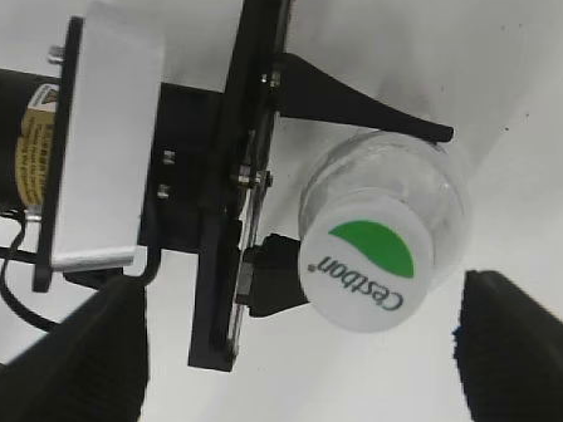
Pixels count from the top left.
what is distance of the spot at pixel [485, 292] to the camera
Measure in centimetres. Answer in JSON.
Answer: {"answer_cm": 10}
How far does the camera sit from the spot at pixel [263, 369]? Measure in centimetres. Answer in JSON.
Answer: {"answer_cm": 35}
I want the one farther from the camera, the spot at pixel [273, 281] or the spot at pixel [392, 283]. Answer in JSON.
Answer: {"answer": "spot at pixel [273, 281]"}
